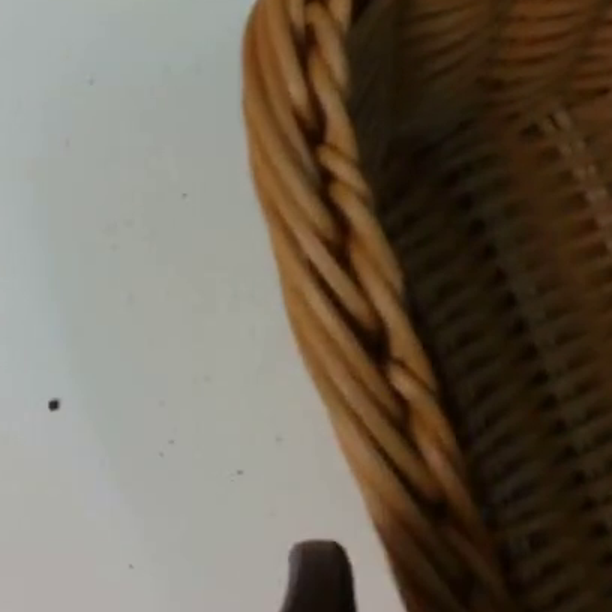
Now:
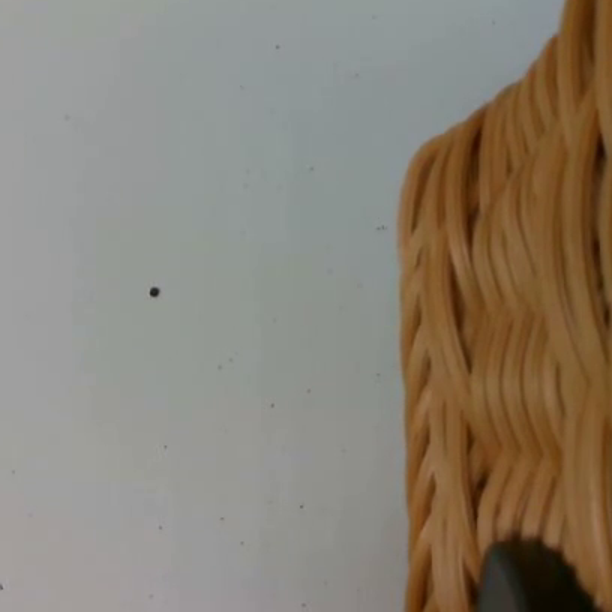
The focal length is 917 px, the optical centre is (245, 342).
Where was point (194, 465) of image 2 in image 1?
[169, 576]
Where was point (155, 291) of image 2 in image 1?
[54, 404]
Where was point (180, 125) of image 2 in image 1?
[17, 210]
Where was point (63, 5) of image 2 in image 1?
out of view
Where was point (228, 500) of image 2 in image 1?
[223, 600]
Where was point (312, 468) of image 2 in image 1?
[310, 530]
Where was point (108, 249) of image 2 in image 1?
out of view
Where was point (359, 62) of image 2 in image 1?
[198, 48]
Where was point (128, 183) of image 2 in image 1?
out of view
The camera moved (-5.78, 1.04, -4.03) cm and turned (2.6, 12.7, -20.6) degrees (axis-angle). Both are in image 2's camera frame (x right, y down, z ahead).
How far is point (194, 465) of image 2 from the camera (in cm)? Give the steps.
Same point in image 1: (169, 576)
Lens distortion: small
Corrected for the turn = (169, 576) rotated by (-2.6, -12.7, 20.6) degrees = (-133, 552)
Shift in x = -133 - 194 = -327 px
Pixels from centre = -133 - 245 = -378 px
Depth = (focal length × move right - pixels from centre × move ahead) / shift = (917 × (-5.78) - (-378) × (-4.03)) / (-327) = (-5300.26 - 1523.34) / (-327) = -6823.6 / (-327) = 20.9 cm
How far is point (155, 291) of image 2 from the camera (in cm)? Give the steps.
Same point in image 1: (54, 404)
Lens distortion: small
Corrected for the turn = (54, 404) rotated by (-2.6, -12.7, 20.6) degrees = (-187, 336)
Shift in x = -187 - 155 = -342 px
Pixels from centre = -187 - 245 = -432 px
Depth = (focal length × move right - pixels from centre × move ahead) / shift = (917 × (-5.78) - (-432) × (-4.03)) / (-342) = (-5300.26 - 1740.96) / (-342) = -7041.22 / (-342) = 20.6 cm
